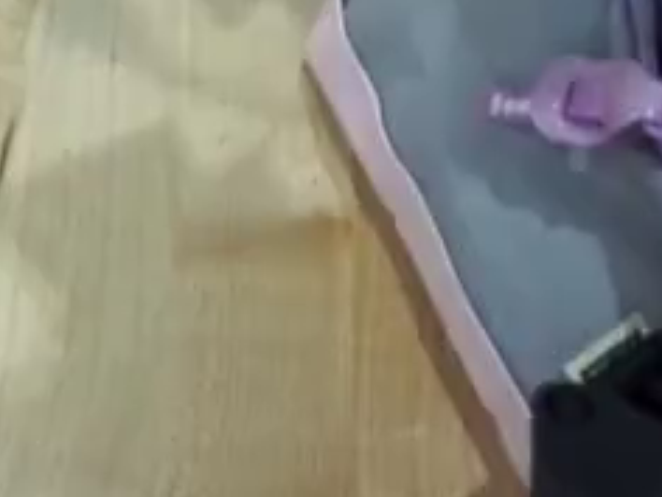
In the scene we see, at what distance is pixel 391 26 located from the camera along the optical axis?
23.1 centimetres

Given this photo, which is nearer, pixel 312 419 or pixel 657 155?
pixel 657 155

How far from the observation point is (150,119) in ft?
0.98

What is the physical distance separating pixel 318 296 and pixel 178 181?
5.1 centimetres

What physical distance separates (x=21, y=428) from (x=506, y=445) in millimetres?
112

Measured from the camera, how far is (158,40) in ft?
1.03

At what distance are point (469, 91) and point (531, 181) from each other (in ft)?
0.08

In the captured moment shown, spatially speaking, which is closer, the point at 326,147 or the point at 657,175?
the point at 657,175

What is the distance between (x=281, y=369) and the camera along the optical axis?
0.26 meters

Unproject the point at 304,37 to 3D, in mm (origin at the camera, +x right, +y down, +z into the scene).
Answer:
(-7, -65, 322)

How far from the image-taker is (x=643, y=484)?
137 mm

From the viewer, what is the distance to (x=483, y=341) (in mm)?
213

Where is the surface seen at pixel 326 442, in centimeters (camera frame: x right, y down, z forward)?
(-0.1, 4.7, 25.4)

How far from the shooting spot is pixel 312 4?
331mm

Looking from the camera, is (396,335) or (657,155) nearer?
(657,155)

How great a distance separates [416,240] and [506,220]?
27 mm

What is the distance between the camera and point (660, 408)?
0.16m

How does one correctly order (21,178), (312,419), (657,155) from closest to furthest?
(657,155) → (312,419) → (21,178)

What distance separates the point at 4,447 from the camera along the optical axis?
0.25 m

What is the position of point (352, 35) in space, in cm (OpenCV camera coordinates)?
(0.5, -4.9, 23.9)

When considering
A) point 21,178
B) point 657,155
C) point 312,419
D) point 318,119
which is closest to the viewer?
point 657,155

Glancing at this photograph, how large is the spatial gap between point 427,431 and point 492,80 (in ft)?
0.31
